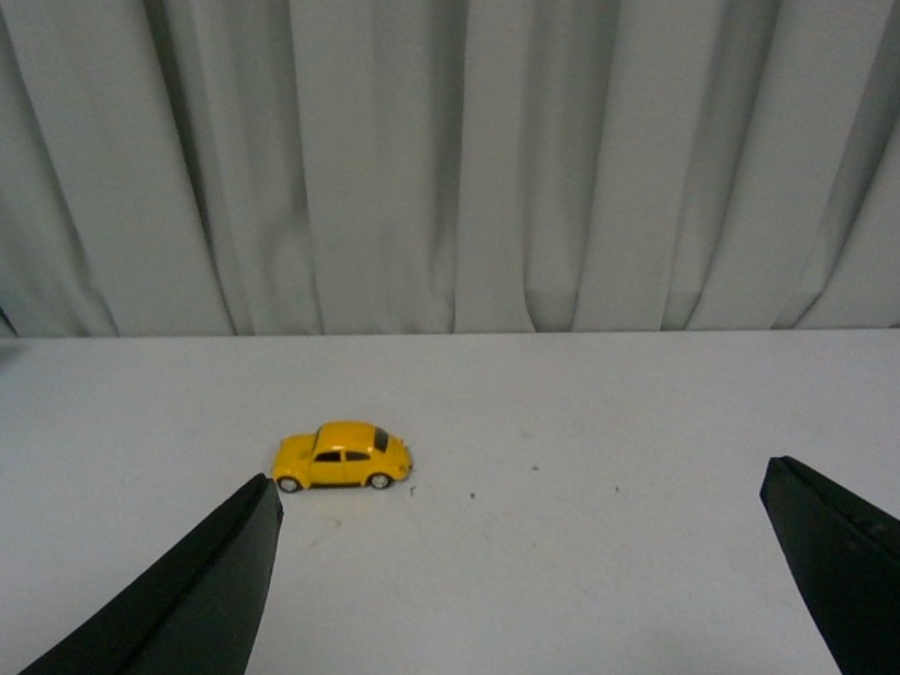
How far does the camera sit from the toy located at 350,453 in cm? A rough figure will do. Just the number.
43

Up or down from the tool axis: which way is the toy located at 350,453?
down

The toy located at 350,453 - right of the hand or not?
No.

